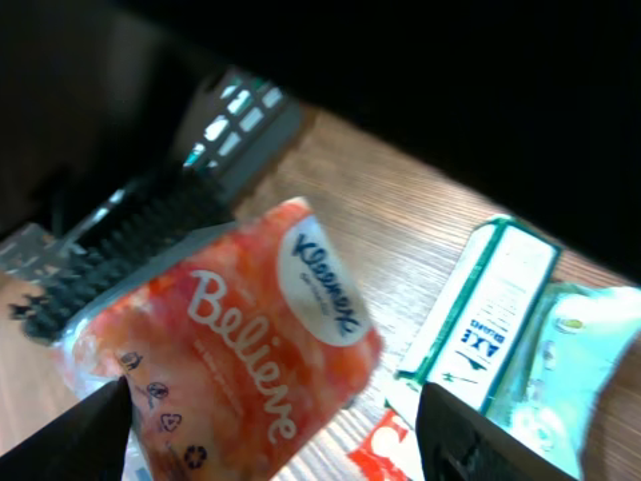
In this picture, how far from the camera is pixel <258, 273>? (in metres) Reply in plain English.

From the viewpoint of this photo, pixel <258, 273> is 0.105 m away.

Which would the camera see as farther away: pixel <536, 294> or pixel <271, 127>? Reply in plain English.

Between pixel <271, 127> and pixel <536, 294>, the one that lies farther from the camera is pixel <271, 127>.

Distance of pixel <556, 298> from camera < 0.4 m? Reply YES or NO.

YES

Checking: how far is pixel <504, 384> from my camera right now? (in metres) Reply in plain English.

From where the picture was taken, pixel <504, 384> is about 0.191 m away.

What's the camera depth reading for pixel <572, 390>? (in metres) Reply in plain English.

Pixel <572, 390> sits 0.205 m from the camera.

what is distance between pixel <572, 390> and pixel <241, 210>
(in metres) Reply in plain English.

A straight line from pixel <572, 390> to pixel <241, 210> would be 0.329 m long.

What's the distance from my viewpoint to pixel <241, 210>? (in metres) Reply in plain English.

Pixel <241, 210> lies at roughly 0.450 m from the camera.

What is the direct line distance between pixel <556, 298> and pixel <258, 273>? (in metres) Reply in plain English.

The actual distance between pixel <556, 298> and pixel <258, 273> is close to 0.160 m.

